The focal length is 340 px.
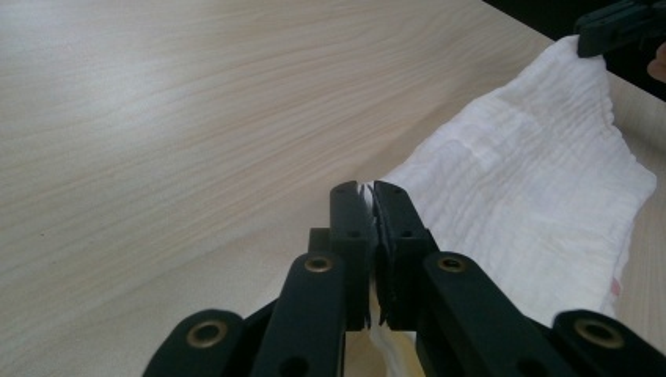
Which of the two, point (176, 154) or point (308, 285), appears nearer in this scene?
point (308, 285)

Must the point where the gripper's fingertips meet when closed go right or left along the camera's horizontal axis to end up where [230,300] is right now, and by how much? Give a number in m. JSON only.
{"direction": "left", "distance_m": 0.051}

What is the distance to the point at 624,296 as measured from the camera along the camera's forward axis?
0.622ft

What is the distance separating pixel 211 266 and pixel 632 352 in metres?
0.13

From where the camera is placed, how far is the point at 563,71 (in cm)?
23.6

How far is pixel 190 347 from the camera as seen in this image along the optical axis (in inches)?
2.08

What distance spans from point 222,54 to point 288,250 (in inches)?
6.34

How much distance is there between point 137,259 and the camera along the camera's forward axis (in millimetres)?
135

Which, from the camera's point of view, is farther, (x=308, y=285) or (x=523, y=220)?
(x=523, y=220)

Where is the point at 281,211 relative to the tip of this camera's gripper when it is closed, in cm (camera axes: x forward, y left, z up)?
(5.5, 3.5, -0.5)

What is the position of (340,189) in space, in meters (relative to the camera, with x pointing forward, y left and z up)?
(0.105, -0.003, 0.000)

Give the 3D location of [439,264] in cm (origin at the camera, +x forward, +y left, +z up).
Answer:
(7.0, -2.2, -1.6)

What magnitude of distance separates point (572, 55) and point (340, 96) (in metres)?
0.17

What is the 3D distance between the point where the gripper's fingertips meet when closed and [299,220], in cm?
6.1

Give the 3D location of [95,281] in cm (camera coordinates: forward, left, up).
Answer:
(12.6, 8.8, -3.5)

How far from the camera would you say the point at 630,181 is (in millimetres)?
254

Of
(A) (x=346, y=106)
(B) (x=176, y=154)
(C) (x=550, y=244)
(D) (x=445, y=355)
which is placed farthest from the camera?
(A) (x=346, y=106)

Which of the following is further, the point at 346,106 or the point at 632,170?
the point at 632,170

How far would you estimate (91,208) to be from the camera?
143 millimetres

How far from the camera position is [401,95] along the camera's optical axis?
0.27m

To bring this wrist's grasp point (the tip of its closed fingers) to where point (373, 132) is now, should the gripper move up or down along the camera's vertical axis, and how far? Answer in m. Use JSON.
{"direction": "up", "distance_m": 0.043}

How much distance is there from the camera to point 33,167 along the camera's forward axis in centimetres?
14.9

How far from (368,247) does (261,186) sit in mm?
106

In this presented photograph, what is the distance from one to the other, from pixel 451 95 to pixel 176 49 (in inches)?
8.53

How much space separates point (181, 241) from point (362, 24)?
0.28m

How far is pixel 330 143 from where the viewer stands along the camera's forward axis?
0.685 ft

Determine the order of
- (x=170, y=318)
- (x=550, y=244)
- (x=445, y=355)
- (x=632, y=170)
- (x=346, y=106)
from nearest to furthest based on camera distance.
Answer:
(x=445, y=355), (x=170, y=318), (x=550, y=244), (x=346, y=106), (x=632, y=170)
